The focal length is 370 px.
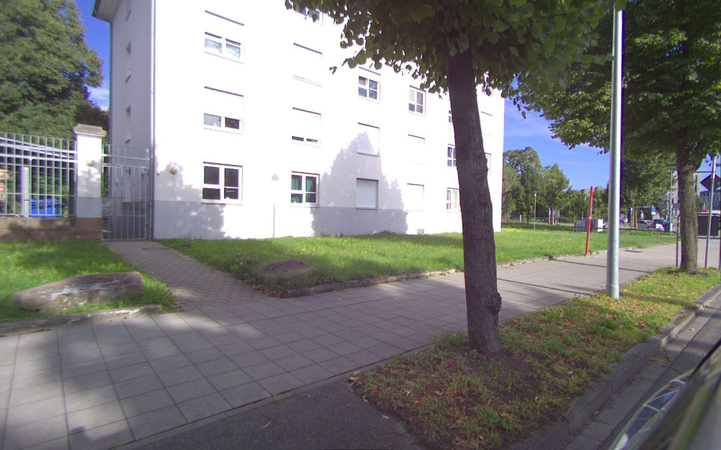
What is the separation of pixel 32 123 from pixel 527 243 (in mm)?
29071

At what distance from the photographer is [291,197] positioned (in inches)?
647

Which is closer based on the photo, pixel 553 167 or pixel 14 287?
pixel 14 287

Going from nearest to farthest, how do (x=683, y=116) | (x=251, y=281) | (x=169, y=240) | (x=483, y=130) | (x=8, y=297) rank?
(x=483, y=130)
(x=8, y=297)
(x=251, y=281)
(x=683, y=116)
(x=169, y=240)

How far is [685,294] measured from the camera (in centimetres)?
711

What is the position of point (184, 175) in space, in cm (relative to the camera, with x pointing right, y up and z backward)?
(-616, 156, -1337)

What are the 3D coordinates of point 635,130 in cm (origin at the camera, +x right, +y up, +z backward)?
(711, 220, -947)

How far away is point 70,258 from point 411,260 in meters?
7.44

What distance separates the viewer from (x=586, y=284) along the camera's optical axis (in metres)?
7.84

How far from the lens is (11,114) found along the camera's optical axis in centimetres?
2263

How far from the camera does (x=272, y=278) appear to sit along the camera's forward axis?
651 centimetres

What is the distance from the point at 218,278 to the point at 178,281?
2.39 ft

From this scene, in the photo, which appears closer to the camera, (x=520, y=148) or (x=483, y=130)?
(x=483, y=130)

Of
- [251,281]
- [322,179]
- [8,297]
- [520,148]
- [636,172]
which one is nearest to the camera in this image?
[8,297]

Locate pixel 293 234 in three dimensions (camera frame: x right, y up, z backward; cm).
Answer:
(-272, -58, -1632)

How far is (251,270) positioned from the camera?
7.17m

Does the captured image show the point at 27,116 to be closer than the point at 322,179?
No

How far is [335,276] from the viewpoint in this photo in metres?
6.78

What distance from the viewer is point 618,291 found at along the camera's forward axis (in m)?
6.65

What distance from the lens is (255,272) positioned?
695 cm

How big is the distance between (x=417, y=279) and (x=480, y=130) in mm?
4610

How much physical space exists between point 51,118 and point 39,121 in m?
0.81

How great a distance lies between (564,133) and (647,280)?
13.4 feet
